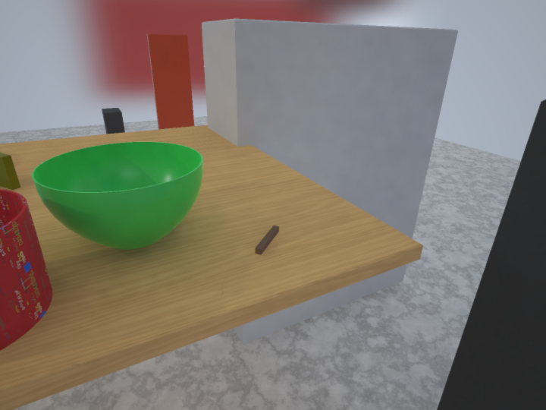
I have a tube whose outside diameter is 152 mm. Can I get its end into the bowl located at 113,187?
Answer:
Yes
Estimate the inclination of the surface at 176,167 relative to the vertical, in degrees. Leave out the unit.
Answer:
17
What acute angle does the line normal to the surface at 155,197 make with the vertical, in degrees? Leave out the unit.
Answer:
85
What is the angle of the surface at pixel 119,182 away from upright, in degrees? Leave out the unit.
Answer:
30
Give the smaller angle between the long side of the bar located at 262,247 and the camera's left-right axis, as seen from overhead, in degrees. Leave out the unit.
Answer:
69
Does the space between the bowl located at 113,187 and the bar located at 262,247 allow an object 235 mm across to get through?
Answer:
No
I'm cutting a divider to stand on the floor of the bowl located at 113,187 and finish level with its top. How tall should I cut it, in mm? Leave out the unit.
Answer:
112
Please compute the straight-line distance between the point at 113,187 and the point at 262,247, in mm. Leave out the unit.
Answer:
282
